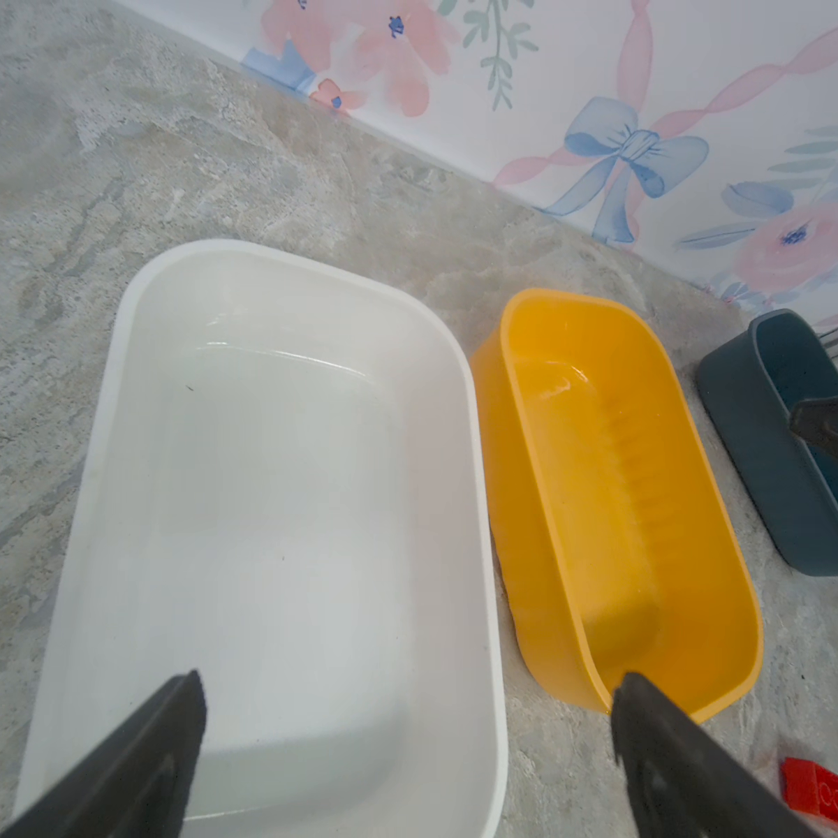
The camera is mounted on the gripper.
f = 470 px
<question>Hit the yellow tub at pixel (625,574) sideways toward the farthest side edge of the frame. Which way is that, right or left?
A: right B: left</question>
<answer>B</answer>
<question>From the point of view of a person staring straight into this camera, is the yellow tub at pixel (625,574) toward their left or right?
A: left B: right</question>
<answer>A</answer>
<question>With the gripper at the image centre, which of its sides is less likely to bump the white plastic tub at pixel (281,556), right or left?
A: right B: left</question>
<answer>A</answer>
